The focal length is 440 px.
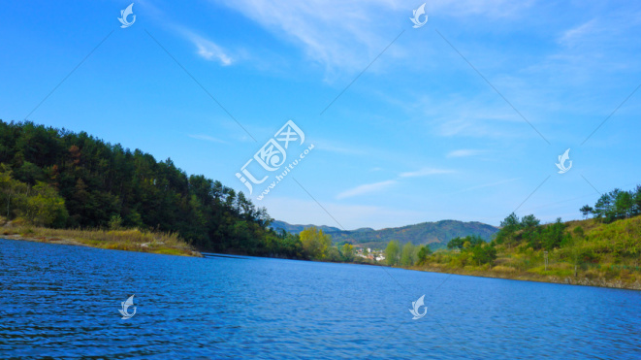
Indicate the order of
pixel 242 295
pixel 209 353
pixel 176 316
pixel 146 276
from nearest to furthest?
pixel 209 353 → pixel 176 316 → pixel 242 295 → pixel 146 276

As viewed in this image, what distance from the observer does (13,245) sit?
5471cm

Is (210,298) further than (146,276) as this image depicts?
No

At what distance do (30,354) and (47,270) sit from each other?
24037mm

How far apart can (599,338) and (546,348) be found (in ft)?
25.1

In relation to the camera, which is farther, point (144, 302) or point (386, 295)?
point (386, 295)

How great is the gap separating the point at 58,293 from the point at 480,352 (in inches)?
843

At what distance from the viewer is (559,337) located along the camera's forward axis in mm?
27708

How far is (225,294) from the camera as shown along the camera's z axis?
31796mm

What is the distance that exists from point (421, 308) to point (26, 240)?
7032cm

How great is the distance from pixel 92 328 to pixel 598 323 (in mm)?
35854

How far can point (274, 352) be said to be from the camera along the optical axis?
52.8 feet

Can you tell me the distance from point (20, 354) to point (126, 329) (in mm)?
4997

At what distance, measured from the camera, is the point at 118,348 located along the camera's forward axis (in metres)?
13.9

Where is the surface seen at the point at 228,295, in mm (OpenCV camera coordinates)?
(-6788, 8377, 31418)

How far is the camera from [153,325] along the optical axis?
18.2m

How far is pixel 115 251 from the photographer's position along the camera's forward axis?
74.3 metres

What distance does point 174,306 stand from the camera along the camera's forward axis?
2393 cm

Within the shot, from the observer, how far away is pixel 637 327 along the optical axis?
114 feet

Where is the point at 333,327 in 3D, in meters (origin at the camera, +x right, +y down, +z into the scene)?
(0.52, 7.45, 22.57)

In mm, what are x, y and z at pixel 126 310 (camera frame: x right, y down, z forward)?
(-8837, 5912, 19186)

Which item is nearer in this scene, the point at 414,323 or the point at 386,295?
the point at 414,323

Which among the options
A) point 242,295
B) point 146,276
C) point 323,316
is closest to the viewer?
point 323,316
